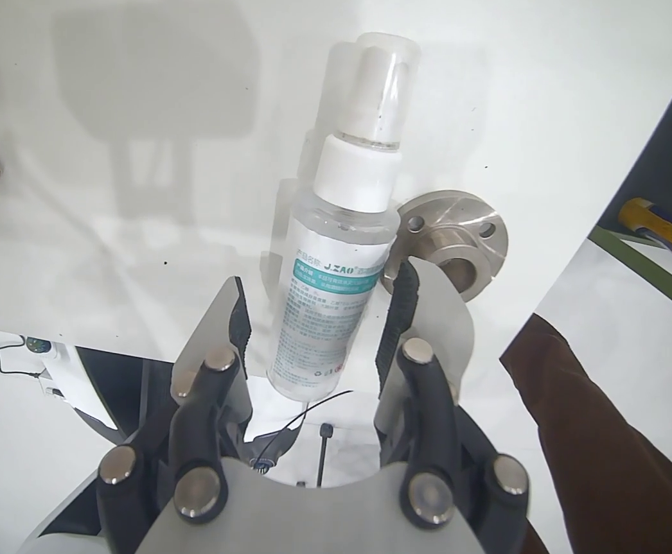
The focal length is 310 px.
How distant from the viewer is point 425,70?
0.104m

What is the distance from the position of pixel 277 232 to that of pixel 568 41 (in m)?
0.126

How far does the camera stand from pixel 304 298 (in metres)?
0.113

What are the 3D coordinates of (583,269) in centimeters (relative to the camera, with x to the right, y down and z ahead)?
(69.1, -1.9, 86.6)

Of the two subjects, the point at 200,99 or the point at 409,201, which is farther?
the point at 409,201

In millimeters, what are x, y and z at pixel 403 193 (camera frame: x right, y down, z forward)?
(27, -34, 129)

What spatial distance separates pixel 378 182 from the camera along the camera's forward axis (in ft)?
0.321

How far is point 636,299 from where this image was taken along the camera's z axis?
0.926 m

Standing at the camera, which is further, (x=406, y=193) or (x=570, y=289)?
(x=570, y=289)

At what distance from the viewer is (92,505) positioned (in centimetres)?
51.2

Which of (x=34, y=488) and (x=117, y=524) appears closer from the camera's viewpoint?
(x=117, y=524)

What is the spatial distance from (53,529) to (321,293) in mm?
674

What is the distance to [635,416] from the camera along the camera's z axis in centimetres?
122.8

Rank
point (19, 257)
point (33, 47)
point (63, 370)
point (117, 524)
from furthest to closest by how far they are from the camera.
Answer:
point (63, 370), point (19, 257), point (33, 47), point (117, 524)

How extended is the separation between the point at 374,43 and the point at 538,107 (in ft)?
0.206

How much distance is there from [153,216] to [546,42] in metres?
0.163

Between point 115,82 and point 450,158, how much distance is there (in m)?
0.127

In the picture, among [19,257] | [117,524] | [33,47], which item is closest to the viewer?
[117,524]

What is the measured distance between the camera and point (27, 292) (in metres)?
0.158

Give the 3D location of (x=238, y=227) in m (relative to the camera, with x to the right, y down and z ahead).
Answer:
(-0.045, -0.022, 0.137)

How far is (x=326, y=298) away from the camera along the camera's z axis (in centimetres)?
11.1

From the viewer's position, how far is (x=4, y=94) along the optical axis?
0.105 meters

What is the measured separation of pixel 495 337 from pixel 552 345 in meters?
0.551
